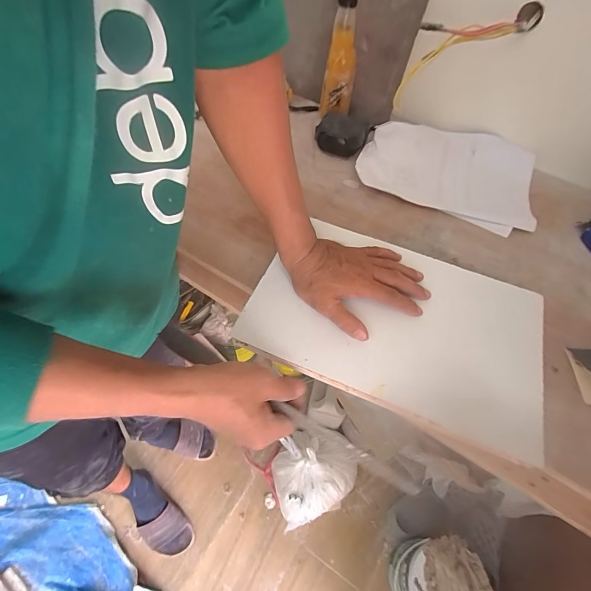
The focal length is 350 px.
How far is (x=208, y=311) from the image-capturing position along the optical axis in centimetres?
102.6

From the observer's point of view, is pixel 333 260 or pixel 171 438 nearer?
pixel 333 260

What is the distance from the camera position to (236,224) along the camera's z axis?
506mm

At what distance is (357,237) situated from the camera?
1.588 ft

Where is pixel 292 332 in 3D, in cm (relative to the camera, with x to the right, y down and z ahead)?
(-0.3, 4.2, 40.1)

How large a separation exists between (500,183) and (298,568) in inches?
40.13

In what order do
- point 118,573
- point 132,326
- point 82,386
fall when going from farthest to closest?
point 118,573
point 132,326
point 82,386

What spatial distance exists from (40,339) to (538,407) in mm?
459

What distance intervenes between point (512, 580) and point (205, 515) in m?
0.776

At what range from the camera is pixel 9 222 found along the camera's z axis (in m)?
0.211

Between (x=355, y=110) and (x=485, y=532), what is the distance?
3.533 ft

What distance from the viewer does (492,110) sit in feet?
1.938

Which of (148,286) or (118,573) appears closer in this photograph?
(148,286)

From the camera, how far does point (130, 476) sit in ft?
2.820

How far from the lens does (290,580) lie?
2.952 feet

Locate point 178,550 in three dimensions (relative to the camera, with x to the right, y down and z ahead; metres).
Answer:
(-0.299, 0.653, 0.906)

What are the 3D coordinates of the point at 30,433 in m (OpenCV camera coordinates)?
(-0.322, 0.167, 0.430)

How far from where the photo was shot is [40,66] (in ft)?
0.574

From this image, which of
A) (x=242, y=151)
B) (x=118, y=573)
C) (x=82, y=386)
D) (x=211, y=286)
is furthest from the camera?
(x=118, y=573)

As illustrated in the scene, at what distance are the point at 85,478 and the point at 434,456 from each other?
715 millimetres

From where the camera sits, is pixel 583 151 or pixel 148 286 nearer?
pixel 148 286

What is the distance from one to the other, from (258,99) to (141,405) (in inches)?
10.54

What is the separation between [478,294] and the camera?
0.439 metres
